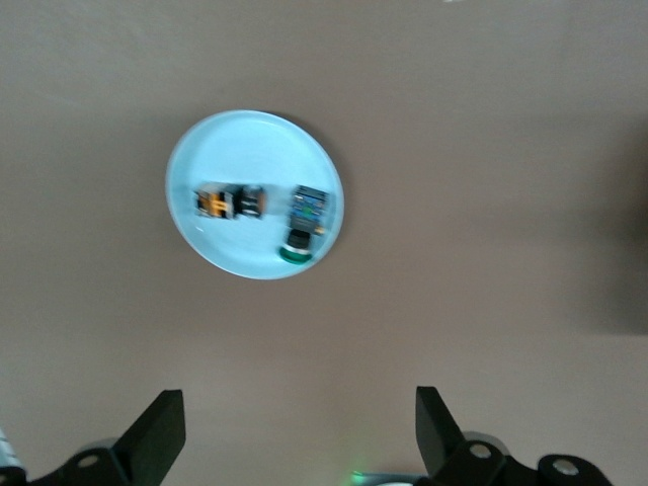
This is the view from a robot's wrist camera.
The range from the camera to the spot at (161, 38) is 0.366 meters.
The spot at (588, 244) sits 0.417 meters from the camera.
Between the spot at (527, 255) and the spot at (250, 398), the one lying at greater depth is the spot at (250, 398).
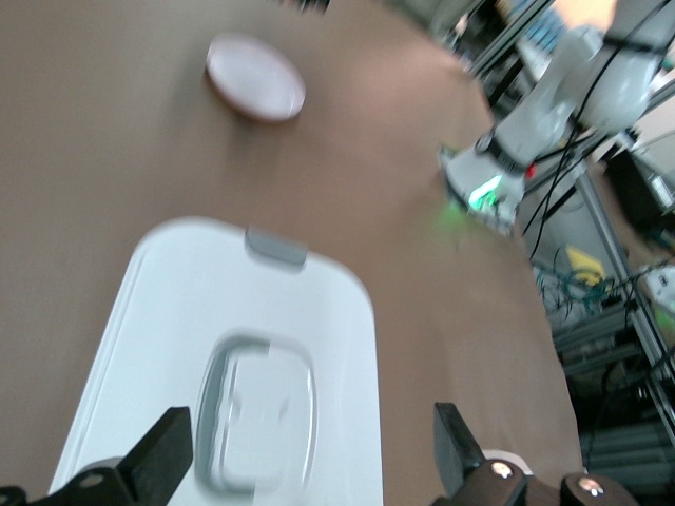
The range from the camera to the spot at (164, 312) is 0.322 meters.
The spot at (84, 208) sits 0.479 meters from the camera.
Between the spot at (384, 420) and the spot at (355, 69), the one lying at greater depth is the spot at (355, 69).
